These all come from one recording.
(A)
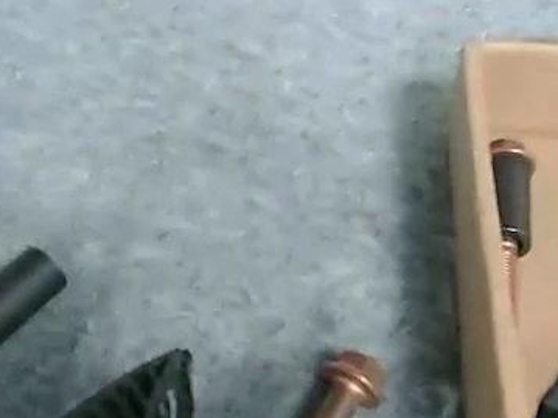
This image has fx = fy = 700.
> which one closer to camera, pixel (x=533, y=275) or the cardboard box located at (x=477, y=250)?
The nearer one is the cardboard box located at (x=477, y=250).
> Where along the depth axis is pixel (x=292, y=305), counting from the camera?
Around 0.229 m.
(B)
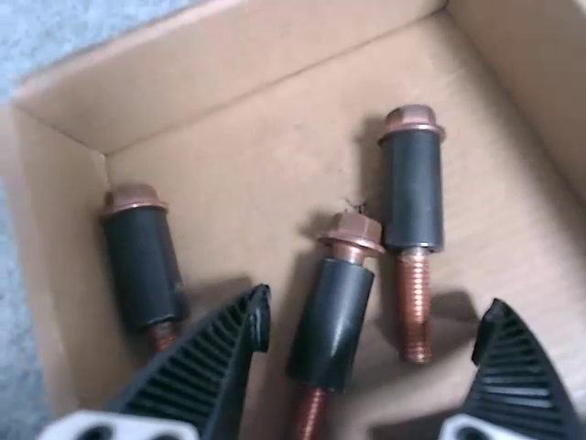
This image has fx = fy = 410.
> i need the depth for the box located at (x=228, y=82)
That's 0.140 m.
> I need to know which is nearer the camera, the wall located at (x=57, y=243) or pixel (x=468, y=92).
The nearer one is the wall located at (x=57, y=243).
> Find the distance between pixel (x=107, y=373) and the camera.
The camera is 0.105 m from pixel (x=107, y=373).
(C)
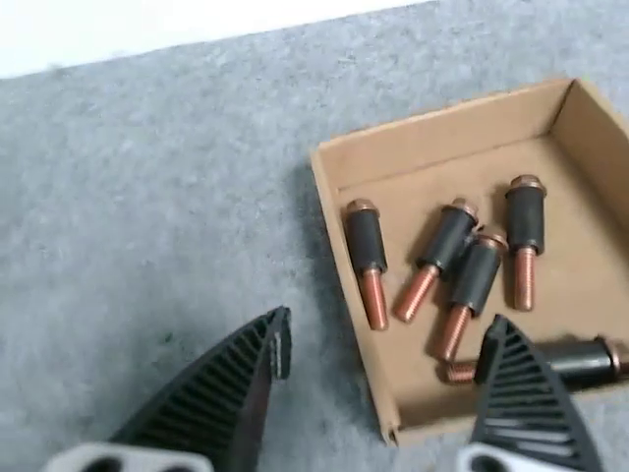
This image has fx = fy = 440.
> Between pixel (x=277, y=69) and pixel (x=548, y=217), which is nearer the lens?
Pixel (x=548, y=217), by the look of it.
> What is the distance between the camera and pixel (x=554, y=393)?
Looks like 0.090 m.
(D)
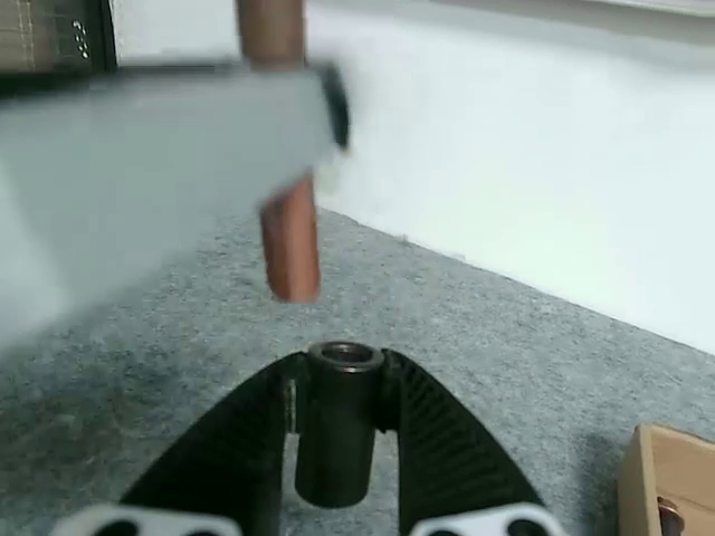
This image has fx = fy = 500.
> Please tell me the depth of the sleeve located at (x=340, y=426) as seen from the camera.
Estimated at 0.116 m.
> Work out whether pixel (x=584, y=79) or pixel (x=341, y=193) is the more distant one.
Farther: pixel (x=341, y=193)
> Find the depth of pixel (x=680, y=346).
Roughly 0.417 m.
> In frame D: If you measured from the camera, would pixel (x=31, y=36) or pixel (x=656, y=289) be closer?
The closer one is pixel (x=656, y=289).
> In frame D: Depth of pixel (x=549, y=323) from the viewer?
That's 0.422 m.
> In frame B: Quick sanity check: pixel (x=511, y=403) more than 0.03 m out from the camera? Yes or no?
Yes
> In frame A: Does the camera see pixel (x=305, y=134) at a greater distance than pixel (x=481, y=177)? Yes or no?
Yes
